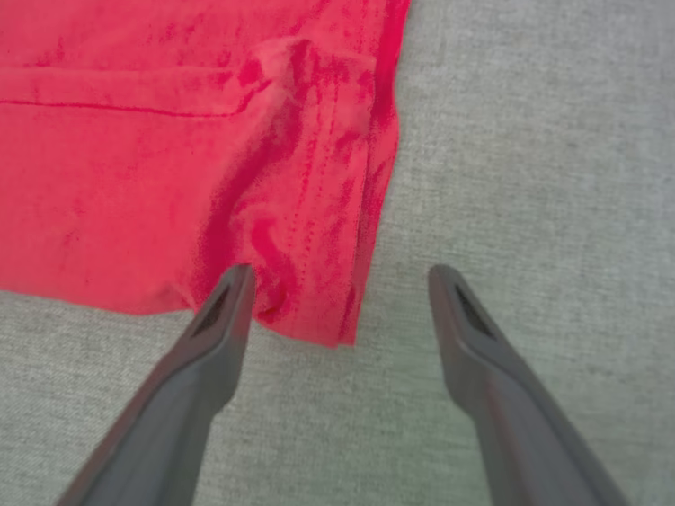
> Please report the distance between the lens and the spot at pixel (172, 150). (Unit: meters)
0.128 m
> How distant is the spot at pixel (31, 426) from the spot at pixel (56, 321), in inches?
1.3 in
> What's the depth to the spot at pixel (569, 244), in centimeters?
13.5 cm
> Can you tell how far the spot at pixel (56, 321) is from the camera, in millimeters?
133 mm
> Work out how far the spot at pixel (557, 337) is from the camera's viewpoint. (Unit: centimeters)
13.3 cm
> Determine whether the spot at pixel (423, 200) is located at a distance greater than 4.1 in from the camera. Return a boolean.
True
